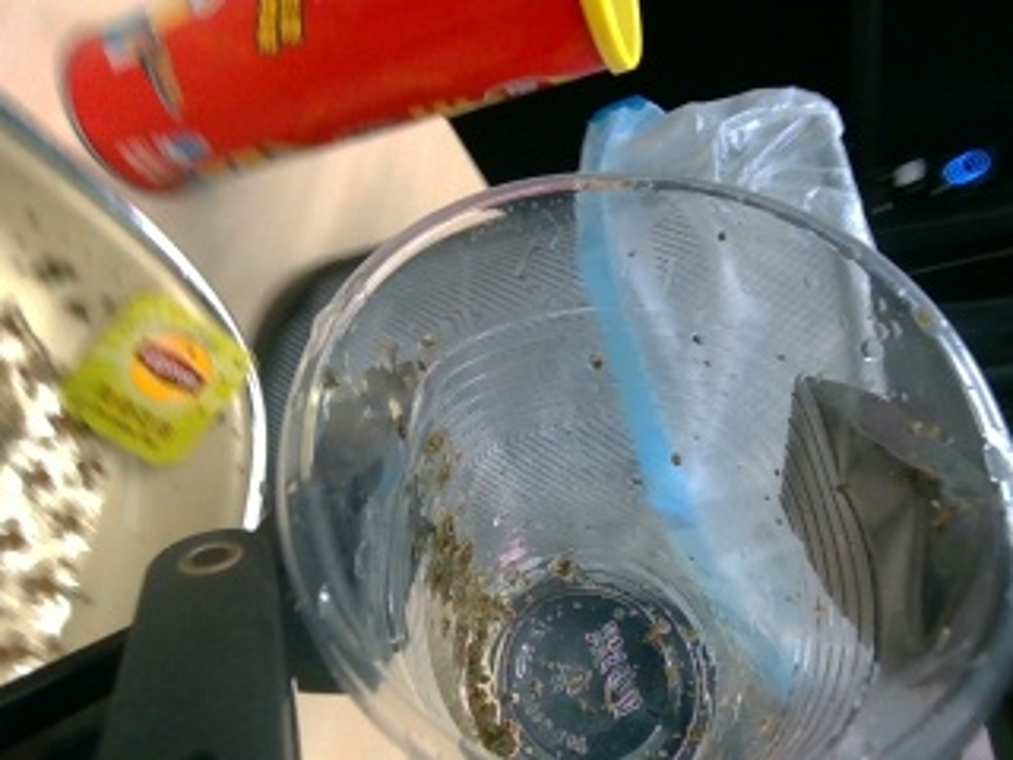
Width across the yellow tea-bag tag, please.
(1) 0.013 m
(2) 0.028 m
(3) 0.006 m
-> (2)
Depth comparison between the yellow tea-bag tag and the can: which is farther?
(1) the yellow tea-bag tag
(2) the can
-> (2)
